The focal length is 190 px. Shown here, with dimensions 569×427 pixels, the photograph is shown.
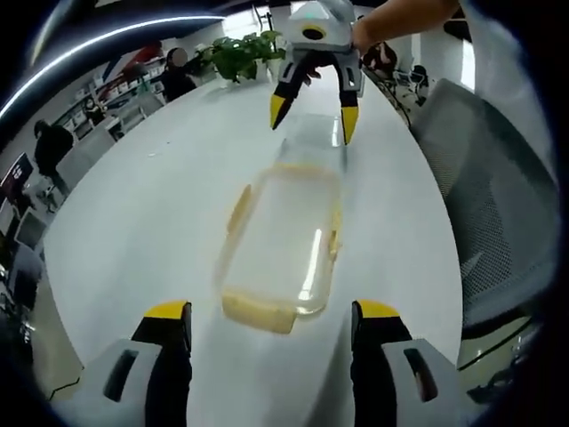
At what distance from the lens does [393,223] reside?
0.611 feet

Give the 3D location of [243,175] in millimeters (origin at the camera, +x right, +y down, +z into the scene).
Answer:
(-56, -59, 269)

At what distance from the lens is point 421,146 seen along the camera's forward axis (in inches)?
12.25

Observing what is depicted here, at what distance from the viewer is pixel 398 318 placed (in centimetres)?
7.6

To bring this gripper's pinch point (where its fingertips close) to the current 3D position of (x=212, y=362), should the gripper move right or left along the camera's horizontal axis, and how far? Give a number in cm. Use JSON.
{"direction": "left", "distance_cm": 5.9}

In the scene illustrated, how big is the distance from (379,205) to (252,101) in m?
0.507

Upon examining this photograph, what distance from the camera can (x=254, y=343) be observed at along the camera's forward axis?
0.132 m

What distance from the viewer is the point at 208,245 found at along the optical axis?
200 mm

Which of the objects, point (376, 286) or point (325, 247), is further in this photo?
point (325, 247)

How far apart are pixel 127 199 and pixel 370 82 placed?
0.988 meters

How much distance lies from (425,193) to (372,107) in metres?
0.336

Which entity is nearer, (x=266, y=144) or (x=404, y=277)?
(x=404, y=277)

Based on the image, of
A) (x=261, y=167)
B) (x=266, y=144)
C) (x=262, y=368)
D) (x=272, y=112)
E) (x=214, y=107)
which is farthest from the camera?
(x=214, y=107)

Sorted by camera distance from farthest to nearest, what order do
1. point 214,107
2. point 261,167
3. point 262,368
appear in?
point 214,107 → point 261,167 → point 262,368

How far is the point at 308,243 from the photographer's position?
0.615 ft

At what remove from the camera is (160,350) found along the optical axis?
0.049 meters

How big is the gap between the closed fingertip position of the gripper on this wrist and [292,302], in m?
0.040

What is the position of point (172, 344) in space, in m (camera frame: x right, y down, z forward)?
(-0.046, 0.055, 0.056)

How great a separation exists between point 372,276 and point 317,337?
75 mm

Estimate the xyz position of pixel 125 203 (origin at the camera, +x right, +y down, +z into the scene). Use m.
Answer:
(-0.316, -0.025, 0.285)

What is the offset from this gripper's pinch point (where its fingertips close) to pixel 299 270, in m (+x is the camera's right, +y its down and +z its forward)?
(0.019, 0.001, 0.046)

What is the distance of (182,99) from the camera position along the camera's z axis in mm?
867

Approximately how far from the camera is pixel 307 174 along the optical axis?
0.252 m

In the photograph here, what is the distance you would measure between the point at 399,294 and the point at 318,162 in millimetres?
207

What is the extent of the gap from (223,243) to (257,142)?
0.683ft

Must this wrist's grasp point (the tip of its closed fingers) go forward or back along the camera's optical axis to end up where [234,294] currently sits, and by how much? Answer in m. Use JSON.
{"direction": "forward", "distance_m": 0.038}
